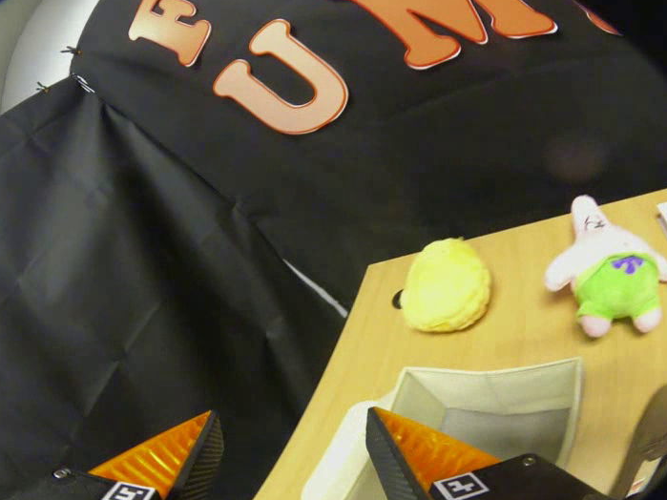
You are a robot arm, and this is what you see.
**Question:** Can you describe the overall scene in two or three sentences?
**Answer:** A light wooden table holds an open beige fabric bin, a round yellow plush and a pink starfish-shaped plush in green shorts. Behind it hangs a wrinkled black sheet with large orange letters near the top. Two gripper fingers with orange ribbed pads reach in from the bottom of the view.

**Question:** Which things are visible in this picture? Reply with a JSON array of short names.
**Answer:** ["light wooden table", "yellow round plush", "pink starfish plush", "beige fabric bin", "black sheet", "orange letters", "gripper fingers"]

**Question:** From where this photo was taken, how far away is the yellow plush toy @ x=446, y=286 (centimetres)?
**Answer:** 45.7 centimetres

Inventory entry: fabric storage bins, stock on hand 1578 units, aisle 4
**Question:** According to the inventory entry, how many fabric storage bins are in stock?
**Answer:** 1578 units

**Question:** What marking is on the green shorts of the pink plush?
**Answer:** A purple flower-like shape

